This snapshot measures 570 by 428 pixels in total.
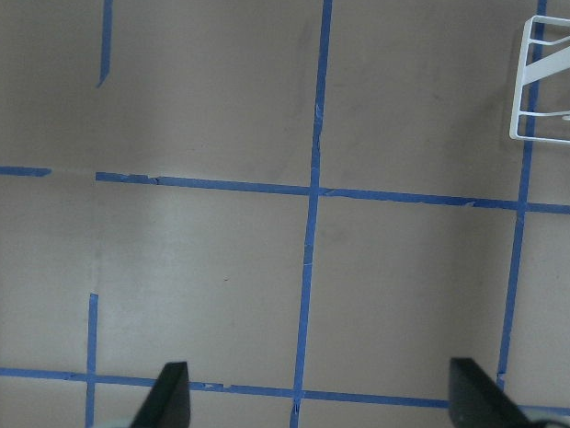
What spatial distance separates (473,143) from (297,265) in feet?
0.799

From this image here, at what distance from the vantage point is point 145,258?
1.629ft

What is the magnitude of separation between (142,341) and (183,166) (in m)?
0.212

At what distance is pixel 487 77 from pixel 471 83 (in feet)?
0.063

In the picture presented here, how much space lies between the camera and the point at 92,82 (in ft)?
1.581

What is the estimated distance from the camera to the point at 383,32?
476mm

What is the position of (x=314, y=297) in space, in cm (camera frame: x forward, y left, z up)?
(49.9, -3.5, -9.8)

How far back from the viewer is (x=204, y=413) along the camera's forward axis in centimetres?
51.0

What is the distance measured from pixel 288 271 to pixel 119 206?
0.209 metres

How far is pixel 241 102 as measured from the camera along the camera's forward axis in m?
0.483

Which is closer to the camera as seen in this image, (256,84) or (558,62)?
(558,62)

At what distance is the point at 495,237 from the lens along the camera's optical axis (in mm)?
492

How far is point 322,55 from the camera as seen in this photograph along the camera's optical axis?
1.568 feet

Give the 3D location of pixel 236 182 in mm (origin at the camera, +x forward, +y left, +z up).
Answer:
(489, 55, 36)

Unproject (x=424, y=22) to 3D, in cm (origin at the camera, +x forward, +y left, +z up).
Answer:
(47.4, -15.4, 21.2)

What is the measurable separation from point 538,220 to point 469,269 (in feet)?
0.315

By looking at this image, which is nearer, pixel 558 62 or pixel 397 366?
pixel 558 62

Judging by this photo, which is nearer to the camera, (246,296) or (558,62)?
(558,62)

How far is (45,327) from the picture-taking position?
0.504 m

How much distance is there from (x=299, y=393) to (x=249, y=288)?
13.9cm

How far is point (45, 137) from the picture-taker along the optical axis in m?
0.487
